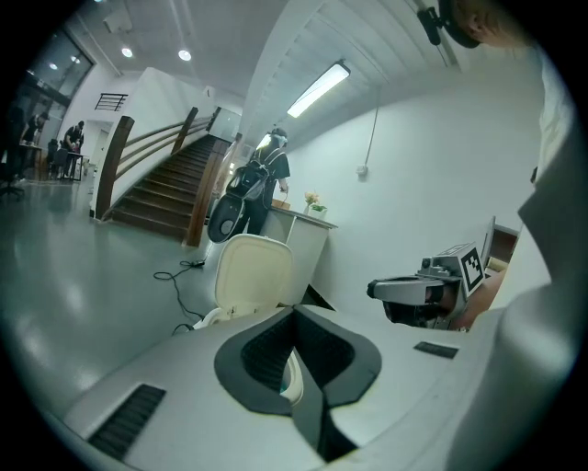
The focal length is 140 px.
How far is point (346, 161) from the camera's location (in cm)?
144.2

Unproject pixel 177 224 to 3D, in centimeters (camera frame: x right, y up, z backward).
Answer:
(-168.4, 15.1, -166.2)

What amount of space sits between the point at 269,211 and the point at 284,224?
0.232 m

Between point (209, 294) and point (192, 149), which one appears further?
point (192, 149)

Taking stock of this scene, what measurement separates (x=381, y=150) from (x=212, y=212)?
1.712 metres

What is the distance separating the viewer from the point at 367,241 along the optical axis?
1046 mm

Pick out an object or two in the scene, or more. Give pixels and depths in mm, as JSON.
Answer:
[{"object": "upright lid", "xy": [254, 272], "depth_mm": 359}]

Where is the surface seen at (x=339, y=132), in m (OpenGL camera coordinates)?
(0.641, 1.475, -1.664)

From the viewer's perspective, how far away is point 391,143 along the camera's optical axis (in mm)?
969

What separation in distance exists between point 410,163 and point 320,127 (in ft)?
6.661

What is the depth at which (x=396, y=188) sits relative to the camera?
2.985 feet

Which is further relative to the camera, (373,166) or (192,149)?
(192,149)

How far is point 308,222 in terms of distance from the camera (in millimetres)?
1020

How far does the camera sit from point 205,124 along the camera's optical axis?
148.85 inches

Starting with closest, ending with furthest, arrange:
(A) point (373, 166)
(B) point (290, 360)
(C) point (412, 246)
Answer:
(B) point (290, 360) → (C) point (412, 246) → (A) point (373, 166)

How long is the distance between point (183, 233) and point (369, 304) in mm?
2252

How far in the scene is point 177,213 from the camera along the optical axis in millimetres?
1701

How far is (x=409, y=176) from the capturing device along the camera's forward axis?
824 mm
